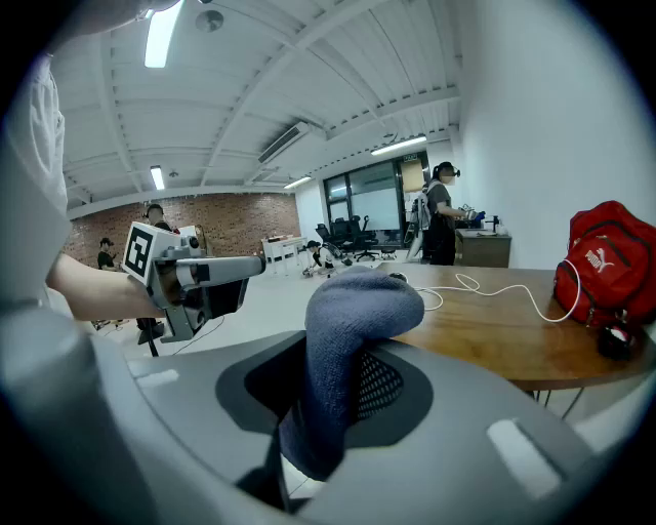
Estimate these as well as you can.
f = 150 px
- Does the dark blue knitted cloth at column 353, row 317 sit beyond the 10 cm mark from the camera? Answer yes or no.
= no
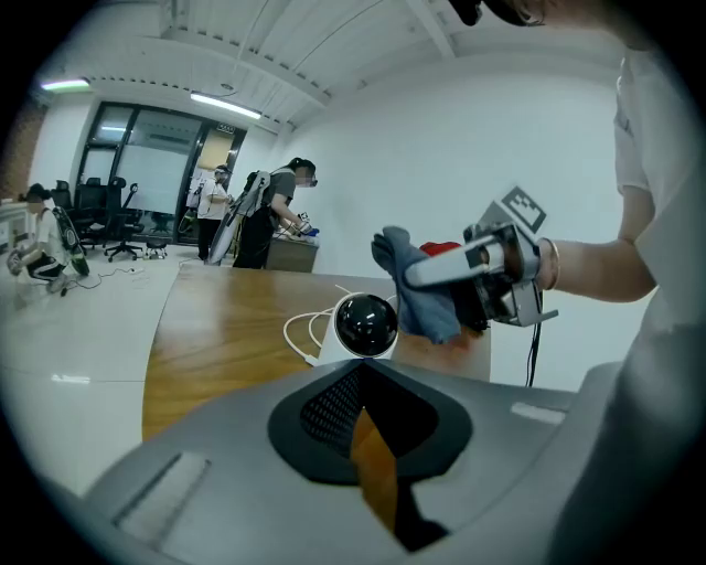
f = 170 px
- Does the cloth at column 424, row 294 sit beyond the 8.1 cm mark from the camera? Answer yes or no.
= yes
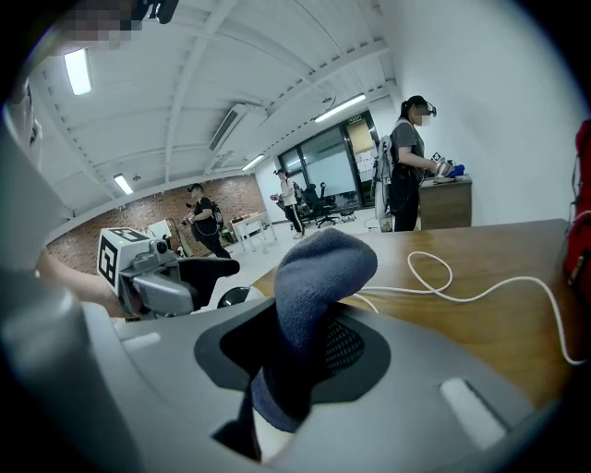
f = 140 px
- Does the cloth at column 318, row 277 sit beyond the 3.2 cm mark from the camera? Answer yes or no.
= yes
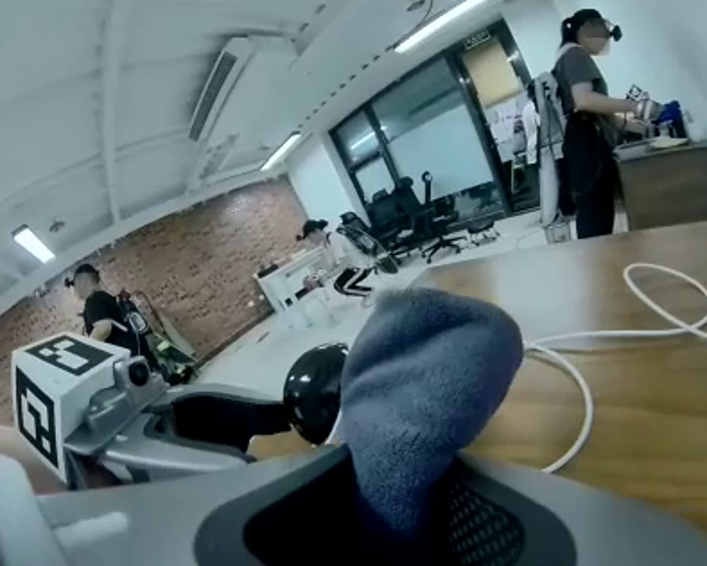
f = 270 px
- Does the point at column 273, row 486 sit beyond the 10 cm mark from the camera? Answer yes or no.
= no
